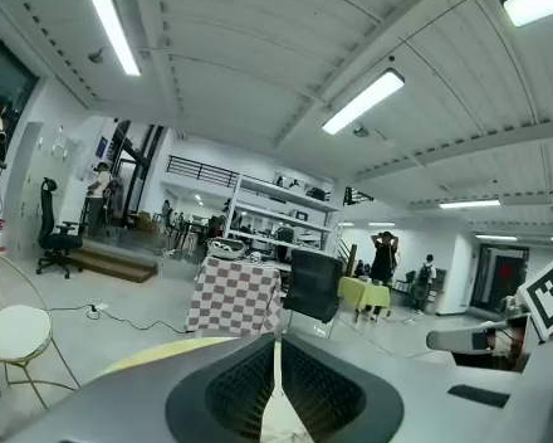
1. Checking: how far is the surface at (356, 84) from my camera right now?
5.8 ft
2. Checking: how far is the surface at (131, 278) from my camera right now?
7.1 ft
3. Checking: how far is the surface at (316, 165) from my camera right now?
12.8 ft
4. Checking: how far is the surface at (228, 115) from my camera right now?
9.9 ft
